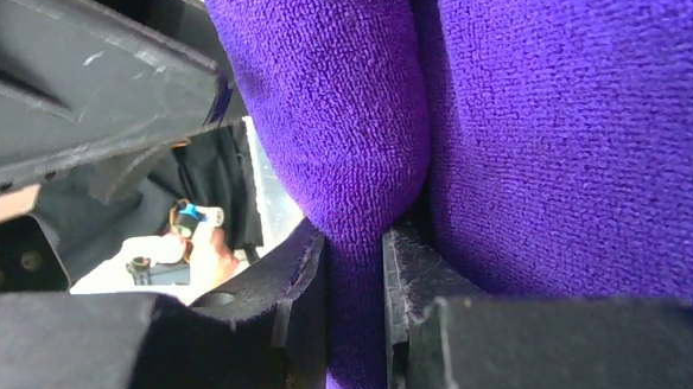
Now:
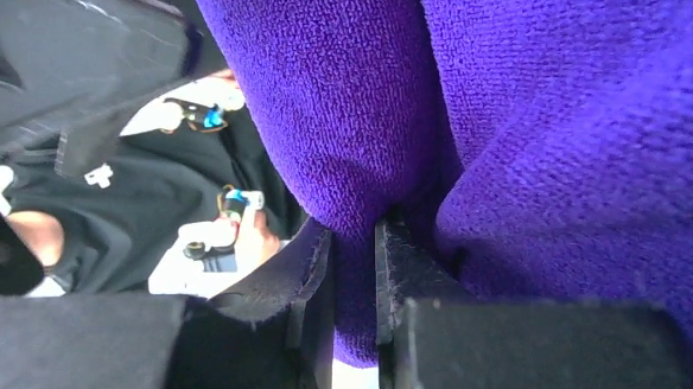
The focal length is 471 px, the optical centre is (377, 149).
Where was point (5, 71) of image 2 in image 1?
moved
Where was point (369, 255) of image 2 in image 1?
on the gripper
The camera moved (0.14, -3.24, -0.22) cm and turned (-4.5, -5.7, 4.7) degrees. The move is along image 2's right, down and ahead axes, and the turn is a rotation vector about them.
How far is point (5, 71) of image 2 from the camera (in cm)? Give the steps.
Same point in image 1: it moved, so can't triangulate
Estimated depth: about 9.6 cm
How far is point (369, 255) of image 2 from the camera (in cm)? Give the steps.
Same point in image 1: it moves with the camera, so can't triangulate
Estimated depth: about 9.8 cm
